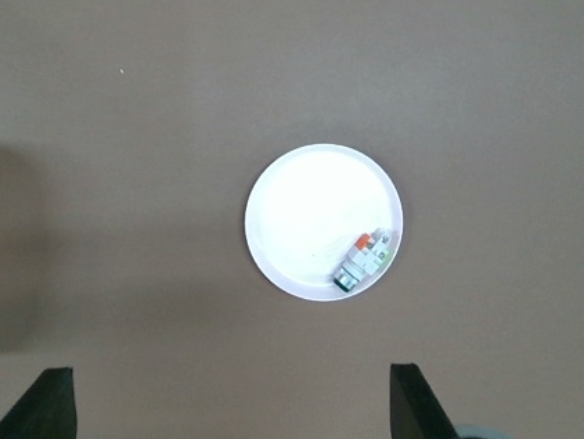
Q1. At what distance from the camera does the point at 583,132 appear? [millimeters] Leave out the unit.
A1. 648

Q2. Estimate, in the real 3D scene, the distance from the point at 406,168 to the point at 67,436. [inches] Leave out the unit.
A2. 21.6

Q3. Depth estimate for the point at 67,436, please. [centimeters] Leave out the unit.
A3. 14.6

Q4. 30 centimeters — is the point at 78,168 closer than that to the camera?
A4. nope

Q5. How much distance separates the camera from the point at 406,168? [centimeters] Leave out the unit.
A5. 64.4

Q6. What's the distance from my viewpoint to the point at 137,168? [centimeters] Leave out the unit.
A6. 63.0

